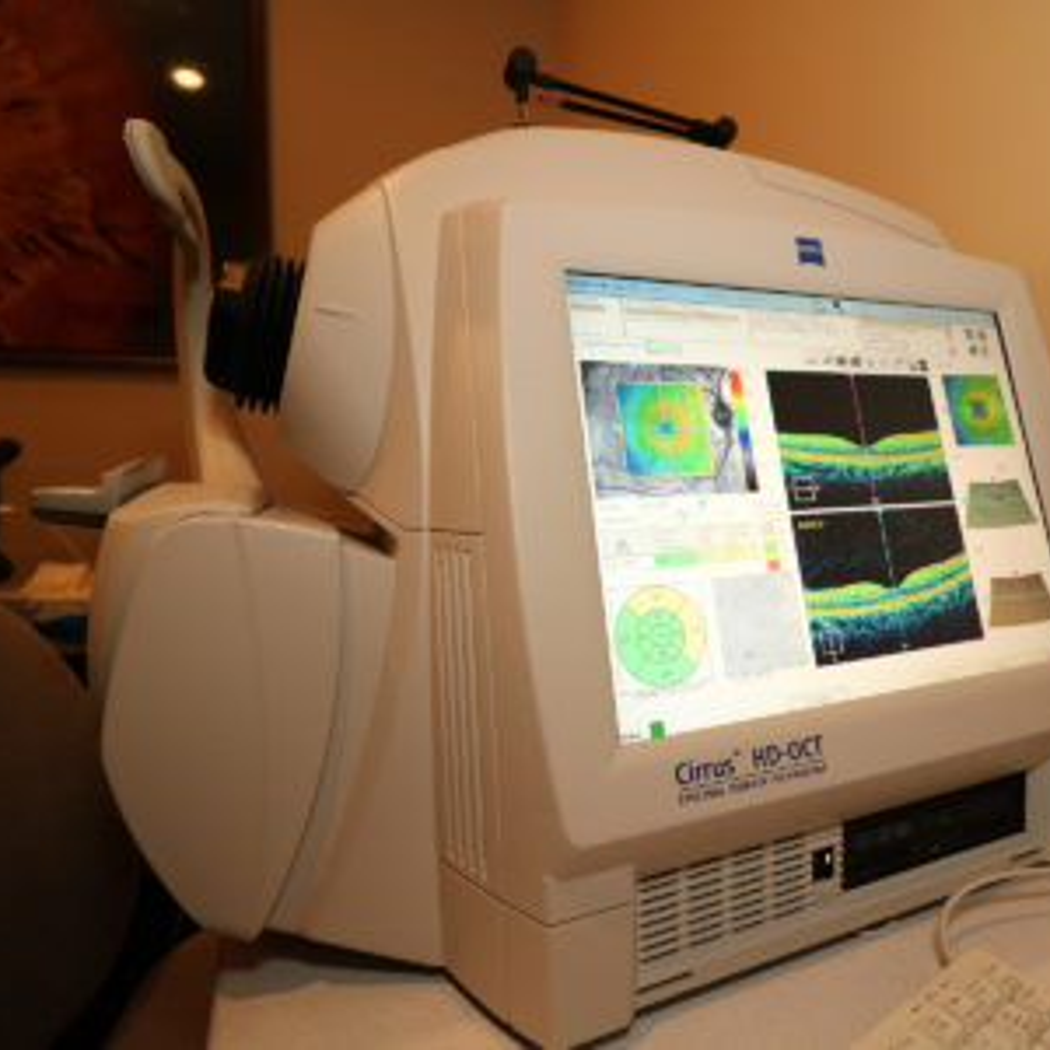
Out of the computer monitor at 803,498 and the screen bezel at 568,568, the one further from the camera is the computer monitor.
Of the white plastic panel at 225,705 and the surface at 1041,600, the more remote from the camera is the surface at 1041,600.
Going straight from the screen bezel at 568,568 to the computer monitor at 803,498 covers 0.163 meters.
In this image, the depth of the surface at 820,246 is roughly 0.583 meters.
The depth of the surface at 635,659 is 0.481 meters.
